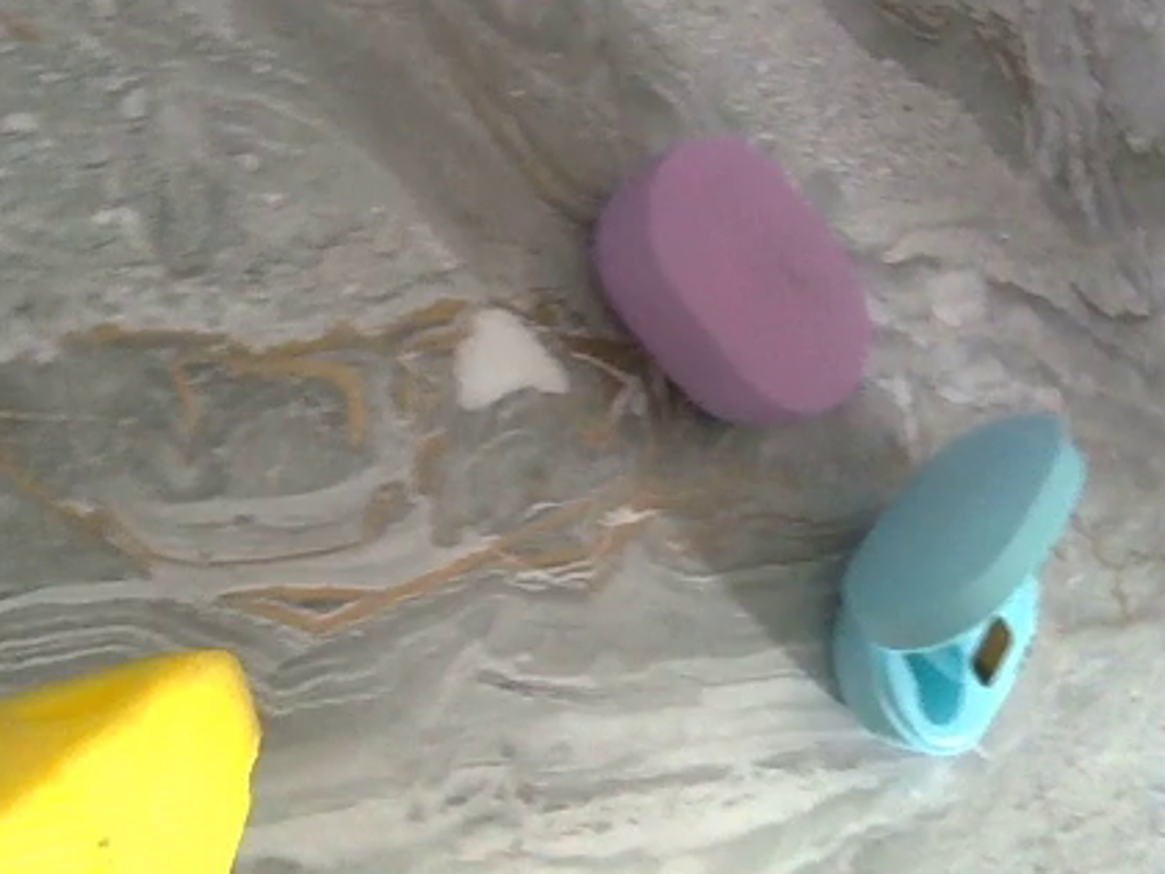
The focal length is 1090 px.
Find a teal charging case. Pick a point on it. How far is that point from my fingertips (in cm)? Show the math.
Where the fingertips would meet: pixel (753, 703), depth ≈ 9.3 cm
Teal charging case: pixel (936, 623), depth ≈ 19.2 cm
Ahead = object depth − fingertip depth = 19.2 − 9.3 = 9.9 cm
Right of the fingertips ≈ 3.4 cm
Down from the fingertips ≈ 2.3 cm
Total distance = √(ahead² + right² + down²) = √(9.9² + 3.4² + 2.3²) = 10.7 cm
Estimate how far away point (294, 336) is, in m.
0.17
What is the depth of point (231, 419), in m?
0.16
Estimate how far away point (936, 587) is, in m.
0.20
